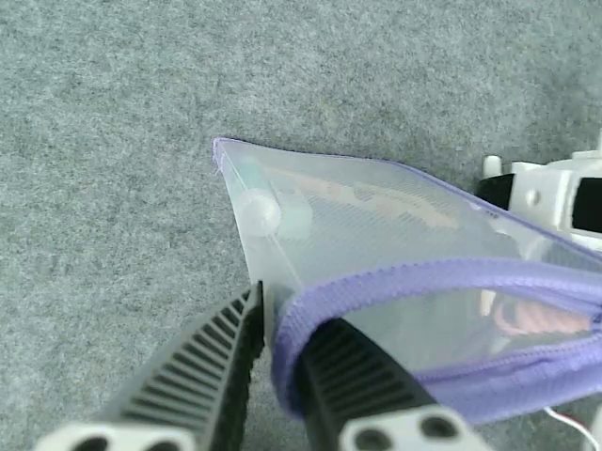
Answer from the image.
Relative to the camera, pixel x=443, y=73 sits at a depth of 330 mm.
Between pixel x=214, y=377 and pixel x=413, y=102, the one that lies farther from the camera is pixel x=413, y=102.
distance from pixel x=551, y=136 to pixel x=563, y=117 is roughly 21 mm
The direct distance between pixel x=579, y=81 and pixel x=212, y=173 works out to 316 mm.
